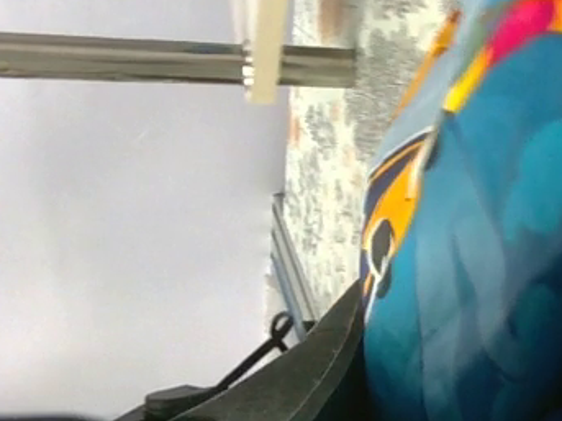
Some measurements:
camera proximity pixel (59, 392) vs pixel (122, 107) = Pixel (122, 107)
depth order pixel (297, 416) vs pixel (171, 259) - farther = Pixel (171, 259)
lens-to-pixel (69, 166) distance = 28.7 inches
